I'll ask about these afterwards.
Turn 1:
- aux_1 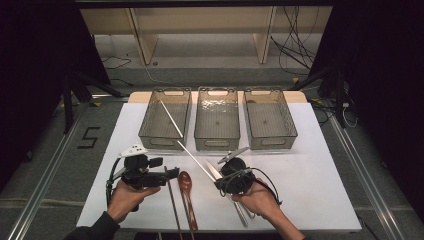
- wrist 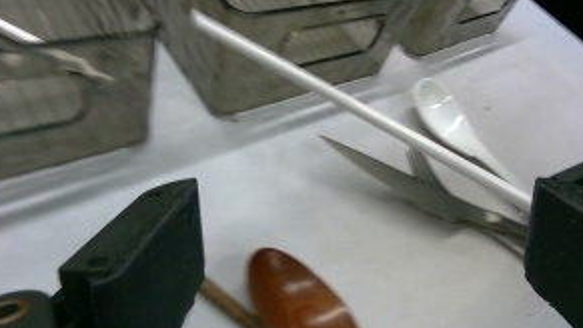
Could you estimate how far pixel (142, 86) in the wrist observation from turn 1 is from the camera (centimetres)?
21.3
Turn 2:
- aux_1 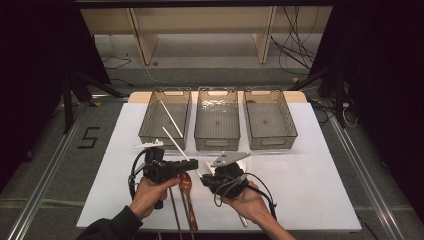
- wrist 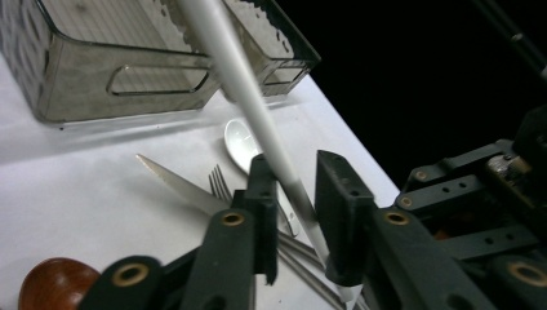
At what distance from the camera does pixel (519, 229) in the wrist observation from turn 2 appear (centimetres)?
12.2
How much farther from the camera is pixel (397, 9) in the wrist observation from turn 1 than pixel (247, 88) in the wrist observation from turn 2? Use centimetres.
21.1
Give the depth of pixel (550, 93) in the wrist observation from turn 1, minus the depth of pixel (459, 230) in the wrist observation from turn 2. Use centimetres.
25.6
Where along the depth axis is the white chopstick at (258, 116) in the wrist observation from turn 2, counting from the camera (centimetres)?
7.8
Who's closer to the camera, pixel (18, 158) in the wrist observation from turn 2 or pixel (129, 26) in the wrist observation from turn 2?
pixel (18, 158) in the wrist observation from turn 2
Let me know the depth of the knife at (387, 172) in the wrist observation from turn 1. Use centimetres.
25.7
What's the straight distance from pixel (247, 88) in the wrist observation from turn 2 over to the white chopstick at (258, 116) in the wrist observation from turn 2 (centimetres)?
0.9
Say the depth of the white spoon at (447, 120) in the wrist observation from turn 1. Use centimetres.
32.5
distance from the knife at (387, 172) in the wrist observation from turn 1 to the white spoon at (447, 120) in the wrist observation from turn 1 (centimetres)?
10.0
